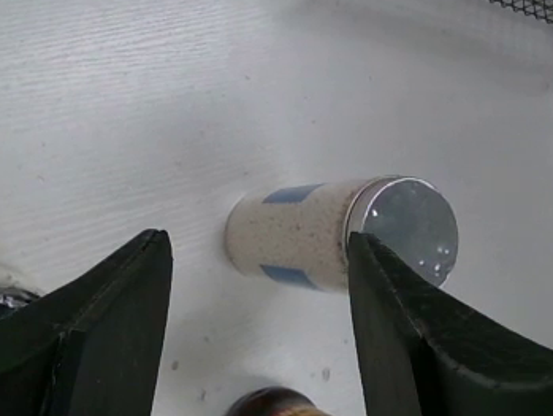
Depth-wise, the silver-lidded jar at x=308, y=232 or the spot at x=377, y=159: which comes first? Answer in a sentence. Comparing the silver-lidded jar at x=308, y=232 and the spot at x=377, y=159, the smaller distance from the camera belongs to the silver-lidded jar at x=308, y=232.
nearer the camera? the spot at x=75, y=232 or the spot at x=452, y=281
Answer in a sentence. Measured from the camera, the closer of the spot at x=75, y=232 and the spot at x=452, y=281 is the spot at x=75, y=232.
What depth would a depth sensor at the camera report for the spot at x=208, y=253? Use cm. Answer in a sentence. From the viewpoint of this photo, the spot at x=208, y=253 is 39 cm away.
